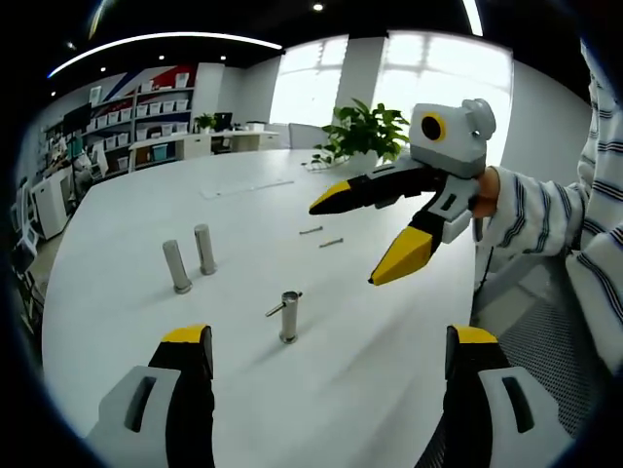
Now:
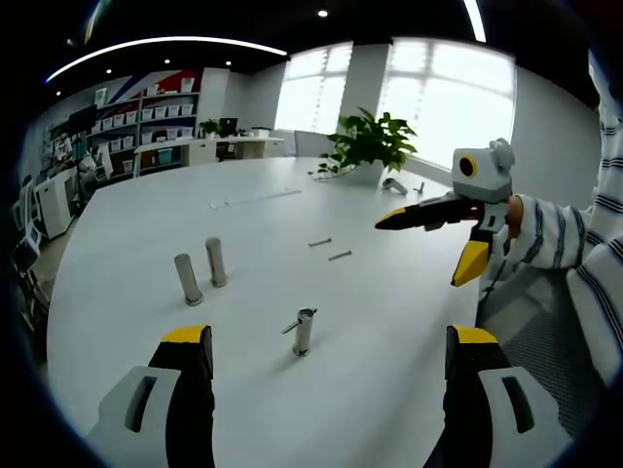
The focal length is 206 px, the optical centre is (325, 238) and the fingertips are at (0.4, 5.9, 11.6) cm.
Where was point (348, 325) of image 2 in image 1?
[337, 311]
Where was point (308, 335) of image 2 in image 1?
[294, 321]
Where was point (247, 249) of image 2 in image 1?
[237, 237]
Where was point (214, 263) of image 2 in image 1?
[203, 251]
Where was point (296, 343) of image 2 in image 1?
[283, 330]
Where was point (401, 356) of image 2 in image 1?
[392, 343]
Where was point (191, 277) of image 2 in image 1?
[179, 266]
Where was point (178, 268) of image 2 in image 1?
[167, 256]
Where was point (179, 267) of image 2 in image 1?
[168, 255]
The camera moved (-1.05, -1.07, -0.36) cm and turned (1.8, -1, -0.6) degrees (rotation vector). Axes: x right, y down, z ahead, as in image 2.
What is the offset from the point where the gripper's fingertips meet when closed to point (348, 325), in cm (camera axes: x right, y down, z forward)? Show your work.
Match in image 1: (337, 311)
Lens distortion: small
With the camera's turn undone = (337, 311) rotated by (-1.8, 1, 0.6) degrees = (340, 319)
Parallax in x = 340 - 348 = -8 px, too small to triangulate
Estimated depth ≈ 23.5 cm
Right of the camera ≈ 2.9 cm
Down from the camera ≈ 10.6 cm
From the fingertips = (right, down, depth) - fingertips = (2.9, 10.6, 23.5) - (0.4, 5.9, 11.6) = (2.5, 4.7, 11.9) cm
Would closing now pinch that exact spot? no
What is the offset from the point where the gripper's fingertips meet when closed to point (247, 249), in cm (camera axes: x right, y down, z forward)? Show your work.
Match in image 1: (237, 237)
Lens distortion: small
With the camera's turn undone = (237, 237) rotated by (-1.8, 1, 0.6) degrees = (241, 243)
Parallax in x = 241 - 247 = -6 px, too small to triangulate
Estimated depth ≈ 33.4 cm
Right of the camera ≈ -13.3 cm
Down from the camera ≈ 1.8 cm
From the fingertips = (right, down, depth) - fingertips = (-13.3, 1.8, 33.4) - (0.4, 5.9, 11.6) = (-13.7, -4.1, 21.8) cm
Would closing now pinch that exact spot? no
